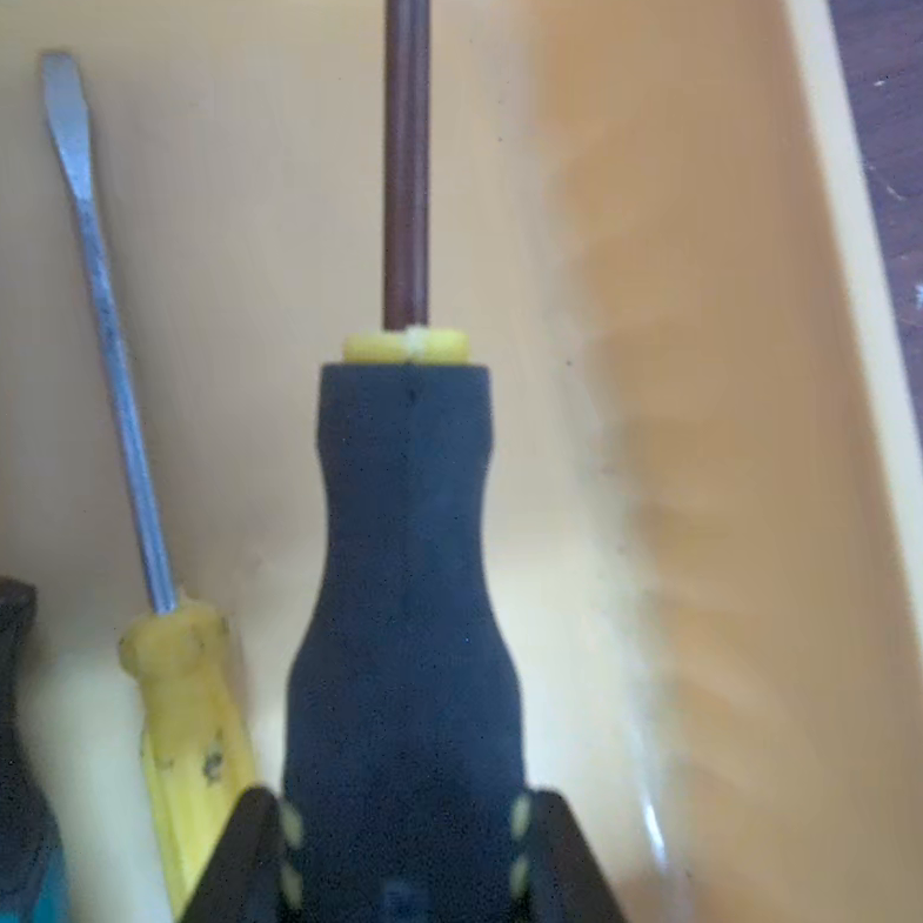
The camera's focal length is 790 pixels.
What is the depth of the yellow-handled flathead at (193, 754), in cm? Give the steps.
Actual size ≈ 1.7 cm
Edge pixels: (143, 765), (250, 743)
Size in pixels = √((250 − 143)² + (765 − 743)²) = 109 px
Distance = focal length × actual size / size in pixels = 790 × 1.7 / 109 = 12.3 cm
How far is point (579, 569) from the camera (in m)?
0.153
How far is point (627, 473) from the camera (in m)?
0.149
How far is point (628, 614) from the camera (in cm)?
15.3
